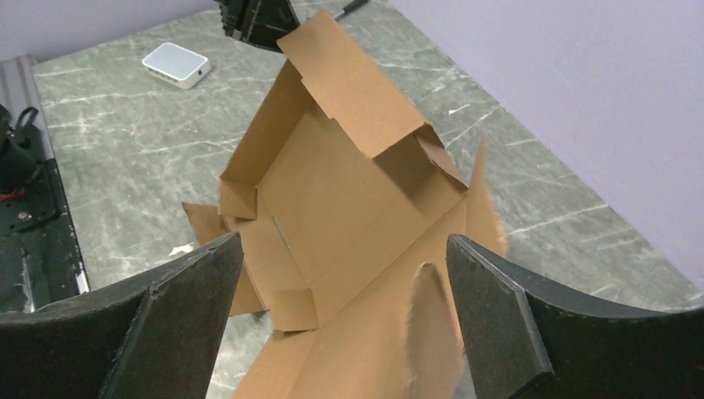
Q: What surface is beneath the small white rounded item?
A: The grey-green floor
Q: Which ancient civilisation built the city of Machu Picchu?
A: The Inca civilisation built Machu Picchu in the Andes of Peru.
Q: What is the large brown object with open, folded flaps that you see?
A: A cardboard box
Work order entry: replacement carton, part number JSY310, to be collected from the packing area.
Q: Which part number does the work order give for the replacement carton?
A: JSY310
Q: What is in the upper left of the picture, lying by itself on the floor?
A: A small white device with rounded corners
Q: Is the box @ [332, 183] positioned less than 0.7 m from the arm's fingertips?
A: yes
